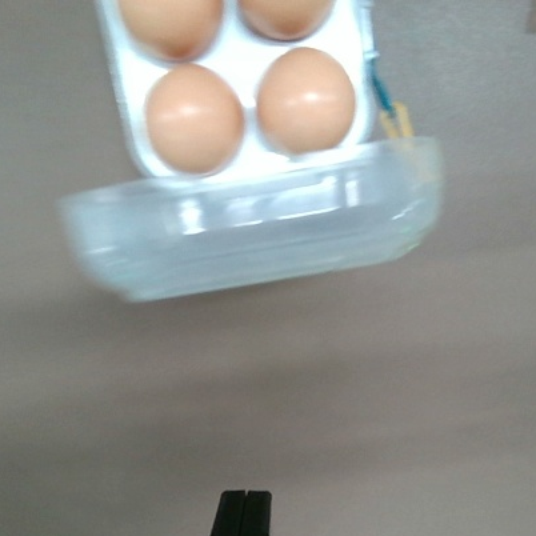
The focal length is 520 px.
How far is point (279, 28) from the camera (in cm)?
19.8
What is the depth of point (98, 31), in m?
0.231
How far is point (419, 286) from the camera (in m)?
0.264
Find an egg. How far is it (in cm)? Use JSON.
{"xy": [306, 96], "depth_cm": 19.6}
